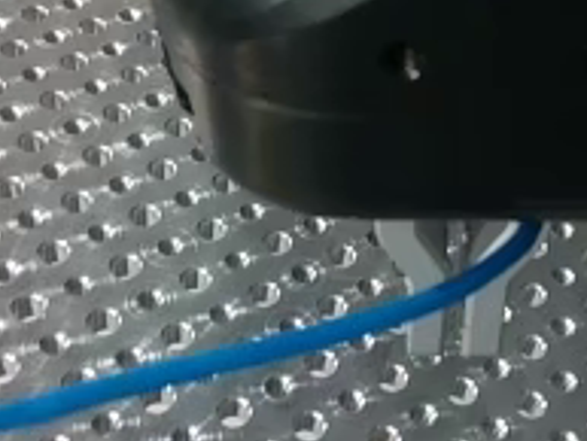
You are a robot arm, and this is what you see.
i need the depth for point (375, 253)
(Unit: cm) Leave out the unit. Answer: 28.3
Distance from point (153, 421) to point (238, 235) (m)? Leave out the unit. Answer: 0.067
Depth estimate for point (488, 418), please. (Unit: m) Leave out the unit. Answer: 0.247
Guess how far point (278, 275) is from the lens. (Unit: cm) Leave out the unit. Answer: 27.4
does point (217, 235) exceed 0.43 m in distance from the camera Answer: No
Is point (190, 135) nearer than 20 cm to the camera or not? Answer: No
